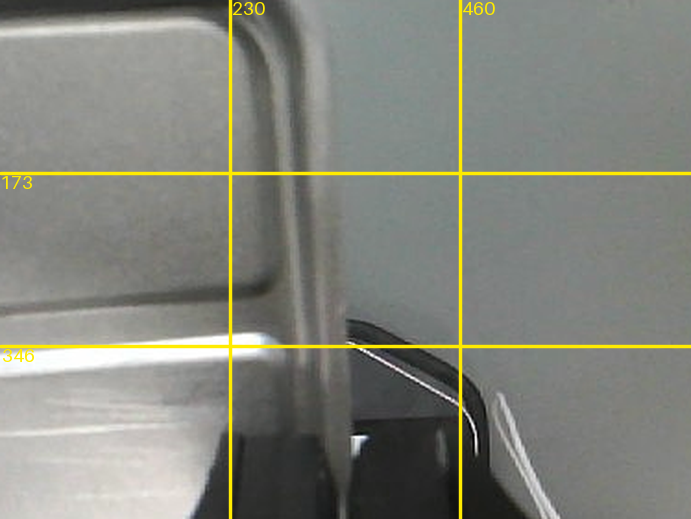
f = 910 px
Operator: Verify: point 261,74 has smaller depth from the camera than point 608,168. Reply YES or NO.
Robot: YES
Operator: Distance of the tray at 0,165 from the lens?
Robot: In this image, the depth of the tray at 0,165 is roughly 12.1 cm.
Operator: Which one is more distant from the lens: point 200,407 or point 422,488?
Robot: Of point 200,407 and point 422,488, the one with the larger depth is point 200,407.
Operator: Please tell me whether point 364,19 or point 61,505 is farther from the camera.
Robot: Between point 61,505 and point 364,19, the one that lies farther from the camera is point 364,19.
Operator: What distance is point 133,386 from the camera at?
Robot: Along the camera's viewing axis, point 133,386 is 13.1 cm out.
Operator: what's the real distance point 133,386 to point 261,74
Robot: A straight line from point 133,386 to point 261,74 would be 4.8 cm long.
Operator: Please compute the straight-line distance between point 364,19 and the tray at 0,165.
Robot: The distance from point 364,19 to the tray at 0,165 is 87.5 cm.
